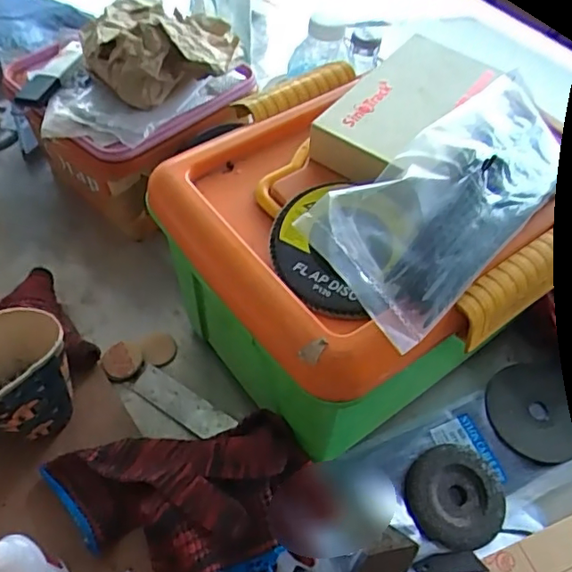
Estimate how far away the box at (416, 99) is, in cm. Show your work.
Opposite edges: (323, 165), (459, 52)
True size: about 12.4 cm
Apparent size = sqrt((459 - 323)^2 + (165 - 52)^2) = 177 px
Focal length: about 570 px
Distance from the camera = focal length * true size / apparent size = 570 * 12.4 / 177 = 39.9 cm
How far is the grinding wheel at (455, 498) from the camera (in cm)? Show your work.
Opposite edges: (454, 444), (454, 551)
True size: about 8.3 cm
Apparent size = 551 - 444 = 107 px
Distance from the camera = focal length * true size / apparent size = 570 * 8.3 / 107 = 44.2 cm
